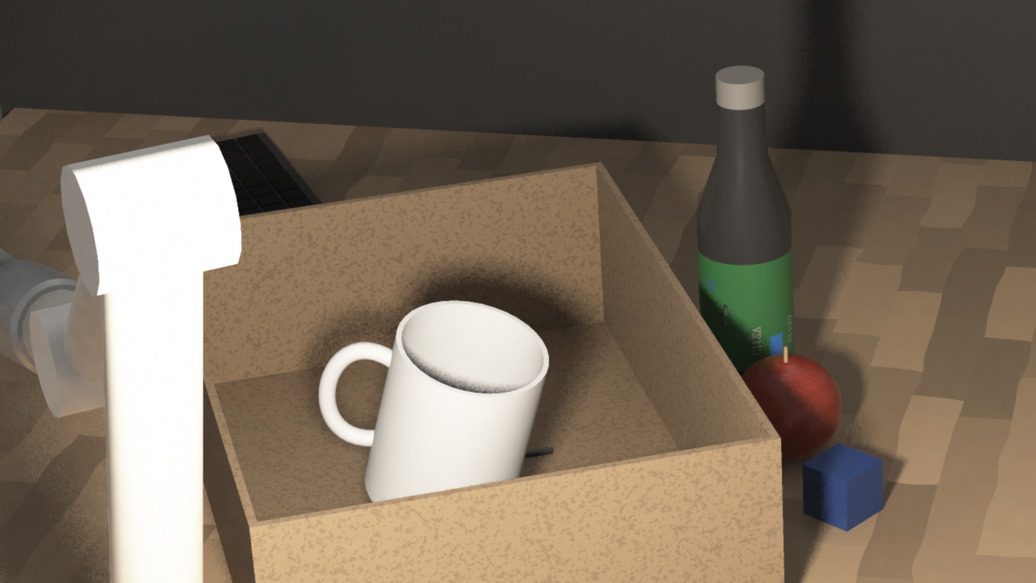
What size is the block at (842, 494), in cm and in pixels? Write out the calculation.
True size ≈ 5.4 cm
Edges: (842, 444), (842, 529)
Size in the image = 529 - 444 = 85 px
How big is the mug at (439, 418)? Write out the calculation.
True size ≈ 10.7 cm
Edges: (421, 306), (451, 488)
Size in the image = √((451 - 421)² + (488 - 306)²) = 184 px
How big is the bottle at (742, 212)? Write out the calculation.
True size ≈ 19.4 cm
Edges: (738, 65), (748, 366)
Size in the image = √((748 - 738)² + (366 - 65)²) = 301 px
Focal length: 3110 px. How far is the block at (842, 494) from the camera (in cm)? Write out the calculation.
Distance from the camera = focal length × true size / size in the image = 3110 × 5.4 / 85 = 197.6 cm
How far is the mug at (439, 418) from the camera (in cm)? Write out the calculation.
Distance from the camera = focal length × true size / size in the image = 3110 × 10.7 / 184 = 180.9 cm
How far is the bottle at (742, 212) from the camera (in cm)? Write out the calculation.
Distance from the camera = focal length × true size / size in the image = 3110 × 19.4 / 301 = 200.4 cm
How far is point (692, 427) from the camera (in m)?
1.920
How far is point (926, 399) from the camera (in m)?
2.012
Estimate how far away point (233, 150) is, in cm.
239.7
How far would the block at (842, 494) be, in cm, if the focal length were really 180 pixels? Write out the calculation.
Distance from the camera = focal length × true size / size in the image = 180 × 5.4 / 85 = 11.4 cm
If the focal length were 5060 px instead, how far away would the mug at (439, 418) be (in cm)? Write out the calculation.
Distance from the camera = focal length × true size / size in the image = 5060 × 10.7 / 184 = 294.2 cm
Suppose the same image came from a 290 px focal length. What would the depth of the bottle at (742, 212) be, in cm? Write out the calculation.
Distance from the camera = focal length × true size / size in the image = 290 × 19.4 / 301 = 18.7 cm
